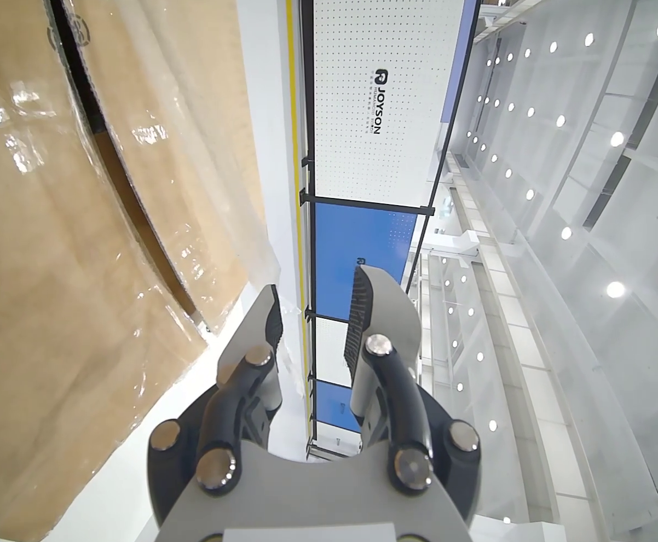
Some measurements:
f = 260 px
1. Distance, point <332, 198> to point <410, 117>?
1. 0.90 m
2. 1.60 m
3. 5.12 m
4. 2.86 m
1
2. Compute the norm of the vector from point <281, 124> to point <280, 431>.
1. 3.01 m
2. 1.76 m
1
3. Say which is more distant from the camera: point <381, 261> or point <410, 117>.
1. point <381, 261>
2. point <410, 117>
1
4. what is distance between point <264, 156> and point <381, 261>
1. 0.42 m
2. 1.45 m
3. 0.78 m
2
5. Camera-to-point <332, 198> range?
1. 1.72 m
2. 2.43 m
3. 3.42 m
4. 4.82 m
2
